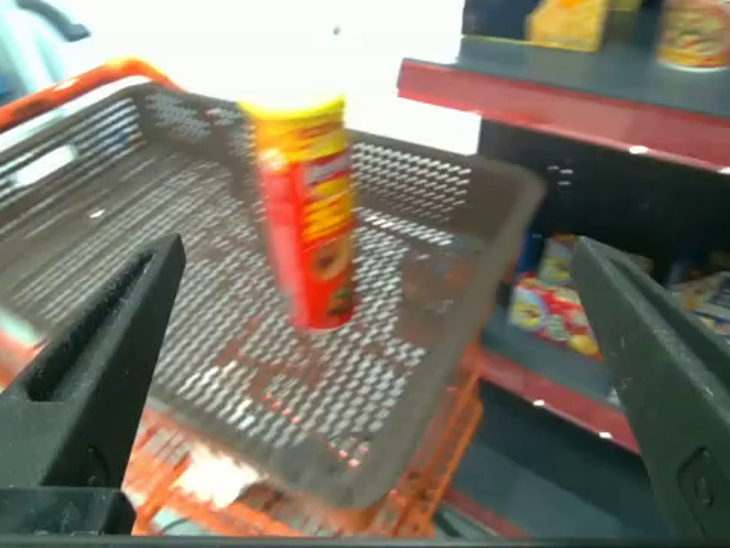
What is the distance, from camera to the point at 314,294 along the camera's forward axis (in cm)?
36.2

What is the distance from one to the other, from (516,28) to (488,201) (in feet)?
0.66

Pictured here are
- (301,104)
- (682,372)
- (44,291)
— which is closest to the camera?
(682,372)

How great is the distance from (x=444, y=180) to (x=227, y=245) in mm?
213

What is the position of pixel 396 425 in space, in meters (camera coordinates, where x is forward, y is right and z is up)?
(0.279, 0.017, -0.084)

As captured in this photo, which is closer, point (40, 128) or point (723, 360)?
point (723, 360)

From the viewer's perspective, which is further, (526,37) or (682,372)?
(526,37)

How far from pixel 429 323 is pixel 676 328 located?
12.68 inches

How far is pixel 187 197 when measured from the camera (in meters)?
0.51

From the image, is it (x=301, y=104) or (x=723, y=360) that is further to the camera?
(x=301, y=104)

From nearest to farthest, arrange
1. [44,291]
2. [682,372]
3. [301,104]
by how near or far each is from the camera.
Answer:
[682,372] → [301,104] → [44,291]

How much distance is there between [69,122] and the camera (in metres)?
0.49

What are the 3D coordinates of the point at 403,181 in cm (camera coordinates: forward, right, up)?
(47.5, 3.6, 8.6)

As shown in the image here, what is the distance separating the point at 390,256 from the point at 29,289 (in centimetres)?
32.3

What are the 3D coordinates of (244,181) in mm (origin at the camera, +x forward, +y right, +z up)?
(526, -129, 98)

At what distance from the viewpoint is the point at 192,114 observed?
0.52m

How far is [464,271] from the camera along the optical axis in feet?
1.47

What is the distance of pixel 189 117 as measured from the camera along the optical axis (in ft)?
1.72

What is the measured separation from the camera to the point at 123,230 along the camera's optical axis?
1.572 feet

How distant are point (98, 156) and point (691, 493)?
1.893 ft

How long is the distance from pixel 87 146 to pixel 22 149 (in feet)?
0.21

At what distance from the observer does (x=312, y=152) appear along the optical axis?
288 millimetres

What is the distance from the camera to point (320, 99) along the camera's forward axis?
0.28 m
